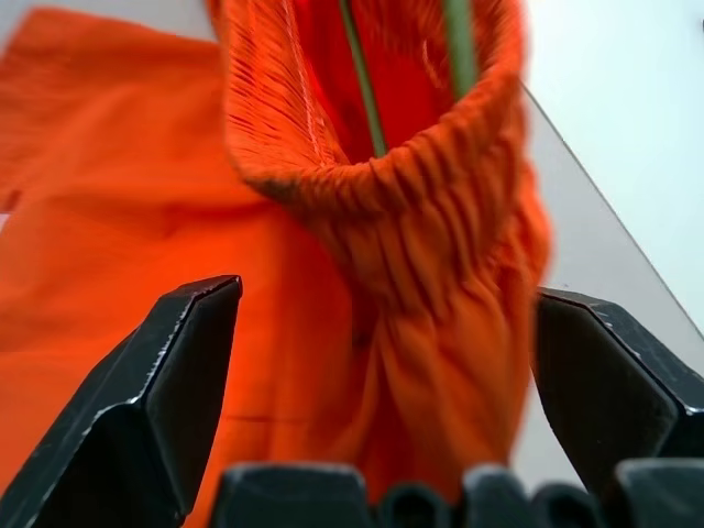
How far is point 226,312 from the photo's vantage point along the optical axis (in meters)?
0.088

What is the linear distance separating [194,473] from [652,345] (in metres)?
0.076

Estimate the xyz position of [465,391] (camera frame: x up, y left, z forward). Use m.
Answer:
(-0.024, -0.021, 0.079)

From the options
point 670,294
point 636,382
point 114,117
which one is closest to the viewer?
point 636,382

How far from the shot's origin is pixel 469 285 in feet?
0.256

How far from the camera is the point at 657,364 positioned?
0.210 ft

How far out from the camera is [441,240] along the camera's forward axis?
0.243 feet

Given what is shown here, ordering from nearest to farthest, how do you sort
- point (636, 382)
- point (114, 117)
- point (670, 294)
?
point (636, 382)
point (114, 117)
point (670, 294)

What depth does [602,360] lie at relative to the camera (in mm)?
72

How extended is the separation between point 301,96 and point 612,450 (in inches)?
4.67

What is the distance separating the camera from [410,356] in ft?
0.257

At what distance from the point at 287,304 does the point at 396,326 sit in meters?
0.107

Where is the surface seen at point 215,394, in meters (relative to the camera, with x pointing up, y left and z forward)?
(-0.025, 0.025, 0.081)

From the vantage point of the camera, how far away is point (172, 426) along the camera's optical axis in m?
0.063

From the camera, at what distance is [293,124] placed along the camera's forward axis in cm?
12.6

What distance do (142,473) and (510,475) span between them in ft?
0.165

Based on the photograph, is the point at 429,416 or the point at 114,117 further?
the point at 114,117

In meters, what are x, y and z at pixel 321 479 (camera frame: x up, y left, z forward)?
(-0.027, 0.003, 0.054)

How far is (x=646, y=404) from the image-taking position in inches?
2.48

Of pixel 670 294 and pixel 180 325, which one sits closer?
pixel 180 325

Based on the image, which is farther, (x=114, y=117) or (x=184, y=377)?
(x=114, y=117)

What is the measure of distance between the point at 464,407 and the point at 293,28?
12.5 centimetres

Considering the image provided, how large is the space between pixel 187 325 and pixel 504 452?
6.2 centimetres
